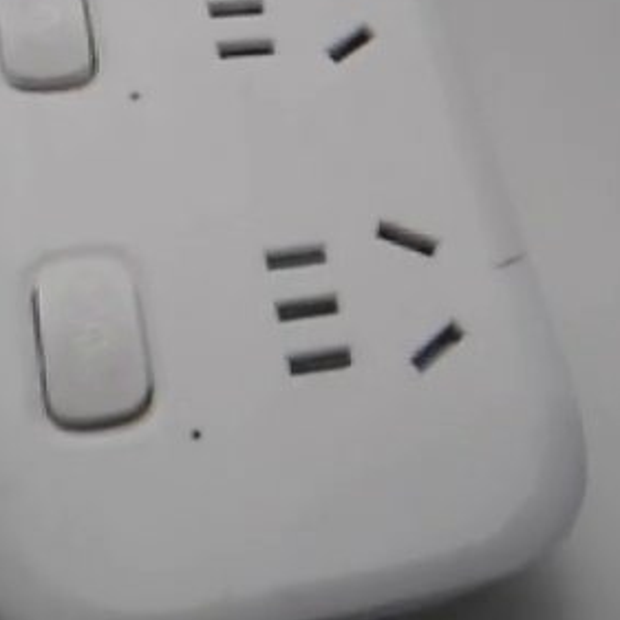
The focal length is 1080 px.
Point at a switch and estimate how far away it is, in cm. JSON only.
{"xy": [95, 373], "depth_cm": 11.7}
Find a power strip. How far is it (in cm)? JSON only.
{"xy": [263, 407], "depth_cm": 11.9}
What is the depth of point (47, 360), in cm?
11.7
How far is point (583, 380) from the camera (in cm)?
16.0
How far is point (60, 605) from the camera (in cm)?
10.7
